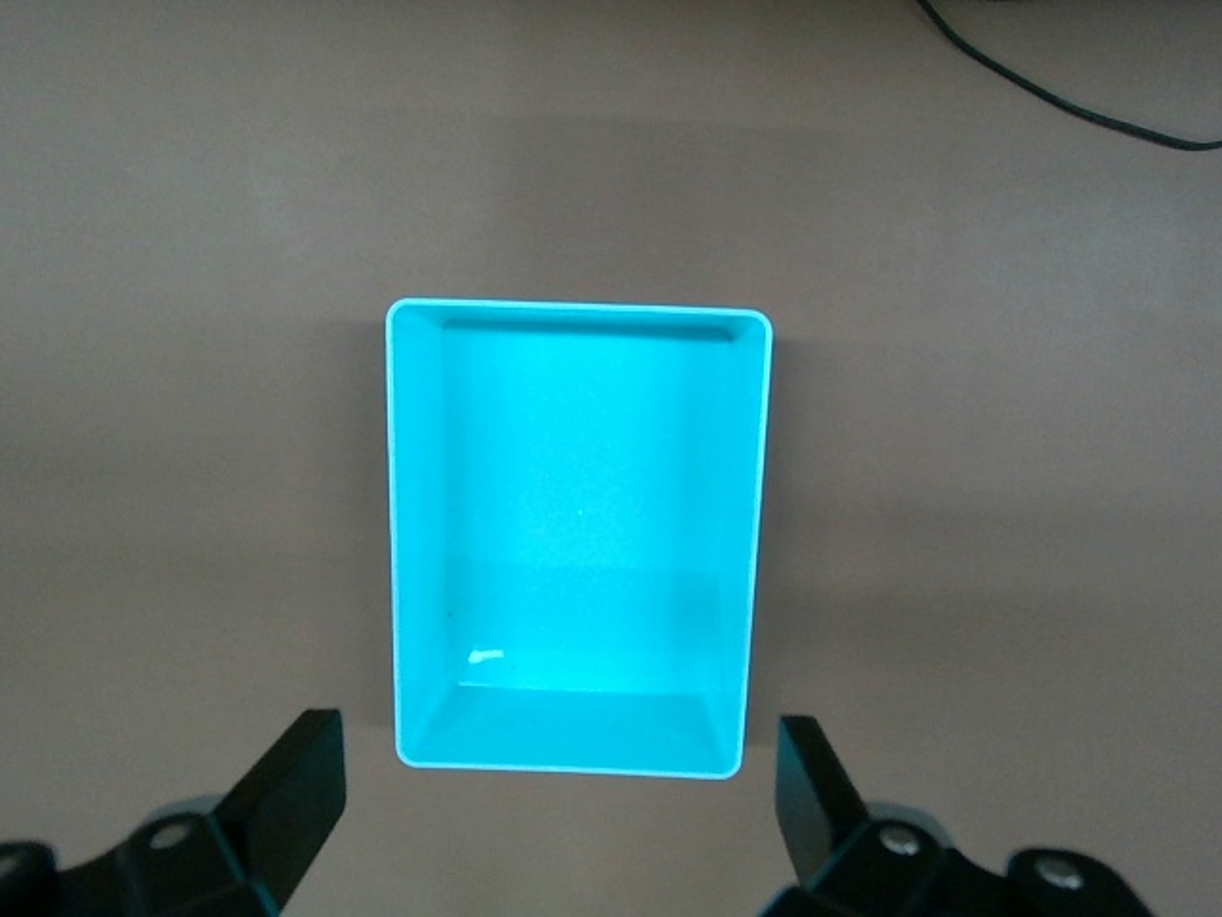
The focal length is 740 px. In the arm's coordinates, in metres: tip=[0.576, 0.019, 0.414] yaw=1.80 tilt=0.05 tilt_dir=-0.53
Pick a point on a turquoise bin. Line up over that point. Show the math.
Turquoise bin: pixel (579, 444)
Spot straight below the gripper: (613, 459)
Offset right in the image ≈ -0.026 m
Offset up in the image ≈ 0.012 m
Image right, in the arm's axes = (cos(yaw), sin(yaw)) = (cos(1.80), sin(1.80)) = (-0.227, 0.974)
Image up, in the arm's axes = (-sin(yaw), cos(yaw)) = (-0.974, -0.227)
Move = offset right × image right + offset up × image up = -0.026 × (-0.227, 0.974) + 0.012 × (-0.974, -0.227) = (-0.006, -0.028) m
New position = tip + move = (0.576, 0.019) + (-0.006, -0.028) = (0.570, -0.009) m
Distance to move = √((-0.006)² + (-0.028)²) = 0.029 m
Lined up before moving (within 0.02 m)? 0.029 ≥ 0.02, so no
